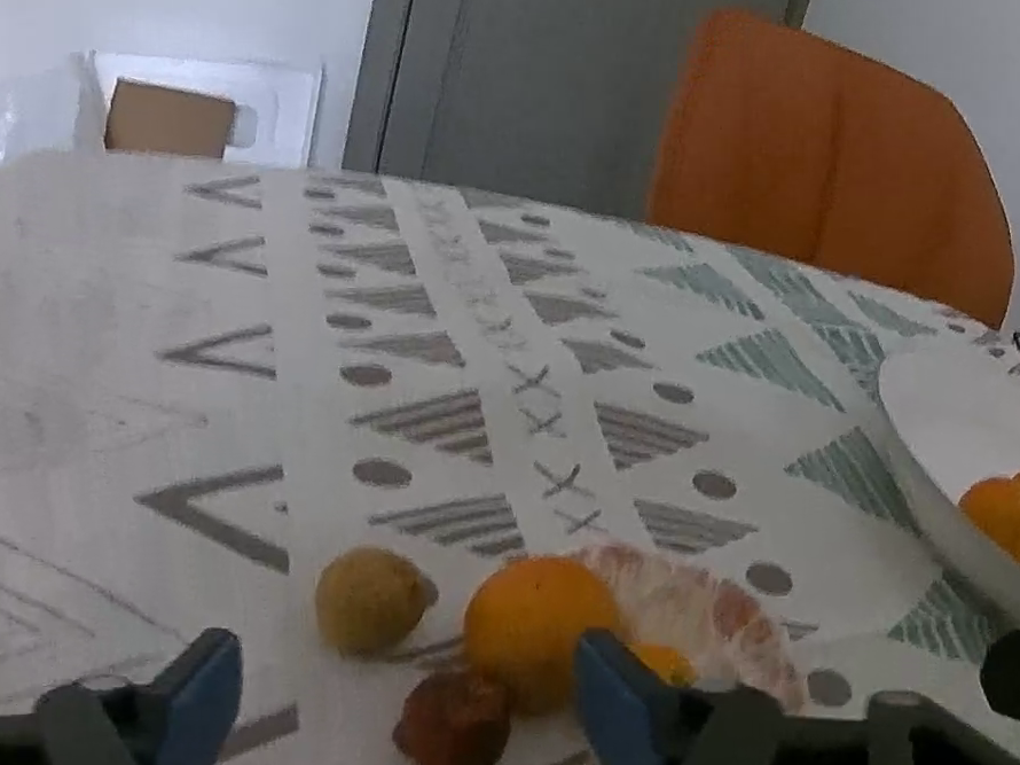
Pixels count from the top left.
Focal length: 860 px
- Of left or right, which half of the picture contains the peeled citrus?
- Right.
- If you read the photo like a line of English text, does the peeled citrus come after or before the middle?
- After.
